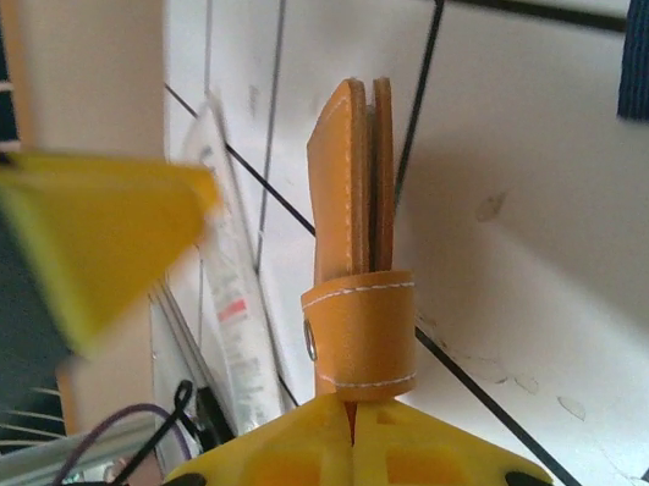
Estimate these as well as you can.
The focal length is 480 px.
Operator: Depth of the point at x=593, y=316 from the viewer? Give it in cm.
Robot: Approximately 10.6cm
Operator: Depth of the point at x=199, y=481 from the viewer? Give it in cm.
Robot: Approximately 6.2cm
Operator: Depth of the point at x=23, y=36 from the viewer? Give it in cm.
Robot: Approximately 40.6cm
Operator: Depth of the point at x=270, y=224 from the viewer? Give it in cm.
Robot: Approximately 25.4cm
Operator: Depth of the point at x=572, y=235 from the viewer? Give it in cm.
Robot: Approximately 10.8cm
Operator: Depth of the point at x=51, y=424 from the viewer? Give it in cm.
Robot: Approximately 60.3cm
